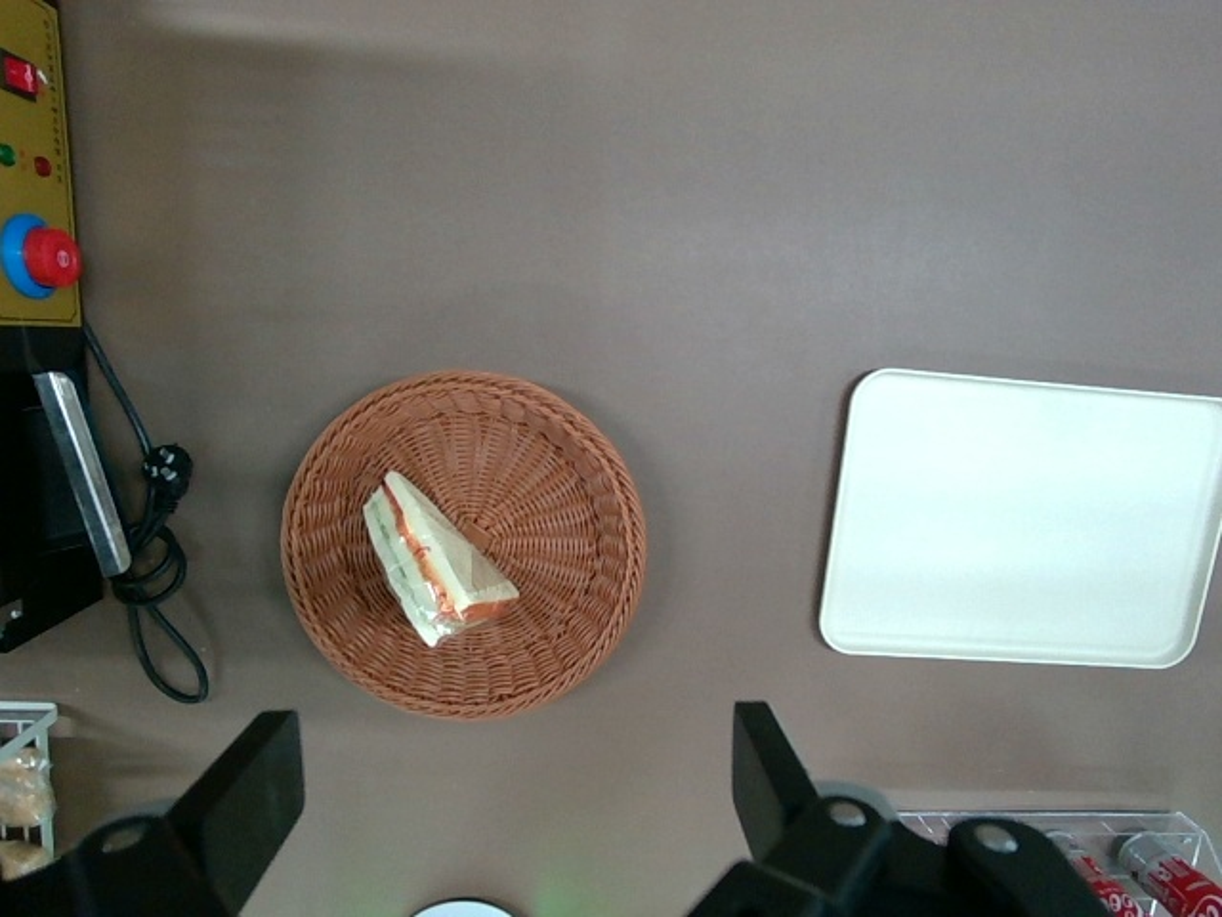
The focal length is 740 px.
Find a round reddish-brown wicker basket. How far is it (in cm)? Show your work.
Pixel: (554, 449)
Edge pixels: (281, 545), (644, 545)
Apparent size = 644 − 281 = 363 px
Actual size ≈ 29.1 cm
Distance from the camera = focal length × actual size ÷ apparent size = 740 × 29.1 ÷ 363 = 59.3 cm
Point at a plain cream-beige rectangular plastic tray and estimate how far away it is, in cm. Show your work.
Pixel: (1024, 518)
Edge pixels: (1012, 661), (1037, 383)
Apparent size = √((1037 − 1012)² + (661 − 383)²) = 279 px
Actual size ≈ 26.7 cm
Distance from the camera = focal length × actual size ÷ apparent size = 740 × 26.7 ÷ 279 = 70.8 cm
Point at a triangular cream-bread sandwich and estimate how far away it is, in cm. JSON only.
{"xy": [434, 562], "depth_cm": 55.4}
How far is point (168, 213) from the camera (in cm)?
59.1
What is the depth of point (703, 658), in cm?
69.1
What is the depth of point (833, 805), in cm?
10.8
